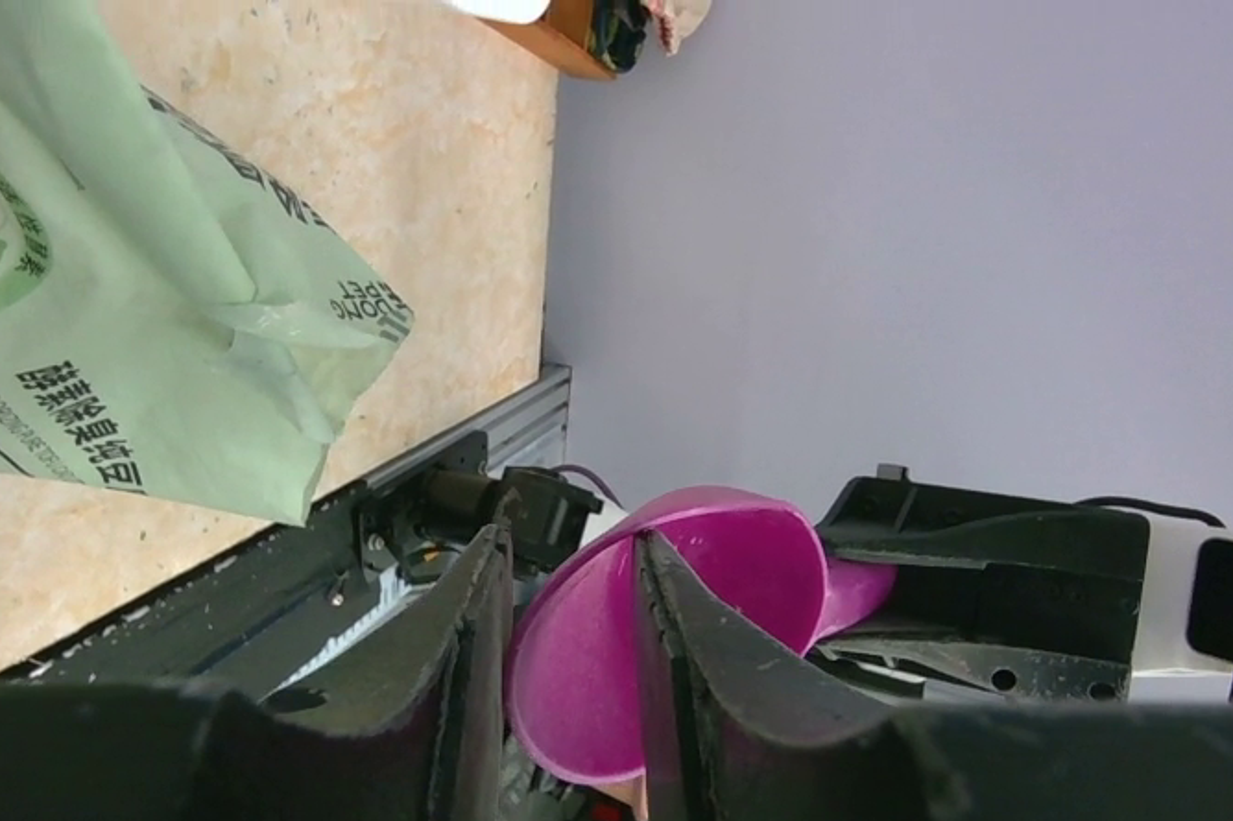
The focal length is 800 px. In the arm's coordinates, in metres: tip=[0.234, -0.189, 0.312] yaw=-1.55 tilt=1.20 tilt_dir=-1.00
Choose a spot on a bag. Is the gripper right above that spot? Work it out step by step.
Bag: pixel (78, 309)
Spot straight below the gripper: (68, 433)
Gap right in the image ≈ -0.016 m
Gap up in the image ≈ 0.039 m
Image right, in the arm's axes = (cos(yaw), sin(yaw)) = (cos(-1.55), sin(-1.55)) = (0.021, -1.000)
Image up, in the arm's axes = (-sin(yaw), cos(yaw)) = (1.000, 0.021)
Move = gap right × image right + gap up × image up = -0.016 × (0.021, -1.000) + 0.039 × (1.000, 0.021) = (0.039, 0.017) m
Goal = tip + move = (0.234, -0.189) + (0.039, 0.017) = (0.273, -0.172) m
Length of the move = √(0.039² + 0.017²) = 0.043 m
Lined up (within 0.02 m)? 0.043 ≥ 0.02, so no
